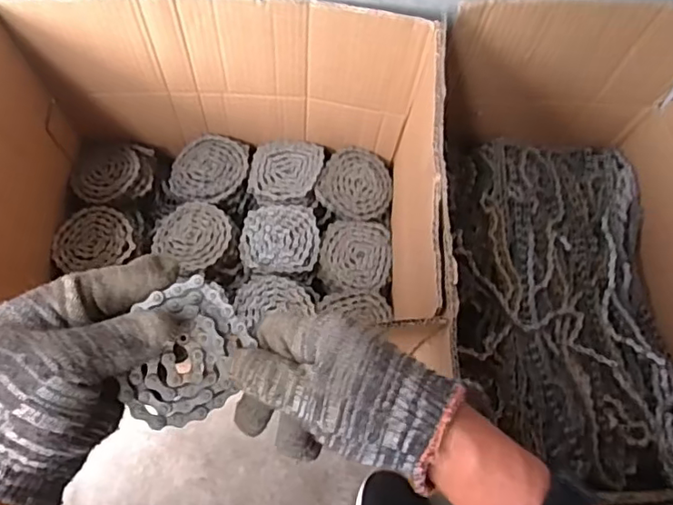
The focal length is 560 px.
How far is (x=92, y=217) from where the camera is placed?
0.701m

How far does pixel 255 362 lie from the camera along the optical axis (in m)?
0.324

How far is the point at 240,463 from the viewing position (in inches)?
29.60

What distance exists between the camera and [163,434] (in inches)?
29.33

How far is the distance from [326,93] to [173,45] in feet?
0.596

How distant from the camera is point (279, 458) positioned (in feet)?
2.464

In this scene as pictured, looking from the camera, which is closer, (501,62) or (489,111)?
(501,62)

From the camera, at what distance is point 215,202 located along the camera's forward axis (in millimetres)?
724

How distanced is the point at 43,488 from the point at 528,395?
530mm

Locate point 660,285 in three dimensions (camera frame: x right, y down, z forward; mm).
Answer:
(402, 40, 718)

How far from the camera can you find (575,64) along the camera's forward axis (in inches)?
24.85

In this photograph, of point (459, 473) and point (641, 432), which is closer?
point (459, 473)

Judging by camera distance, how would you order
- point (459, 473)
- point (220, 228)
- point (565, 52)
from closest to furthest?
point (459, 473) < point (565, 52) < point (220, 228)

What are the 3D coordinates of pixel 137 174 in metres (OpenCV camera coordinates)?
(-0.264, -0.103, 0.717)

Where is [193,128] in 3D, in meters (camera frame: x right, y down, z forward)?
(-0.192, -0.167, 0.732)

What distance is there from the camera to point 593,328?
0.682 m

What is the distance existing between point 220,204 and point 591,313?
48.5cm

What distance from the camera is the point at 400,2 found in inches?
21.52

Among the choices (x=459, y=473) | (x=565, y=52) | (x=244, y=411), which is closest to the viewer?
(x=459, y=473)

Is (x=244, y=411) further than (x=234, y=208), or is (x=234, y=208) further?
(x=234, y=208)

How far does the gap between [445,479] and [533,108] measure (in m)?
0.535

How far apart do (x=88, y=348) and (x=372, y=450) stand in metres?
0.159

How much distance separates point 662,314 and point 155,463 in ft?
2.222
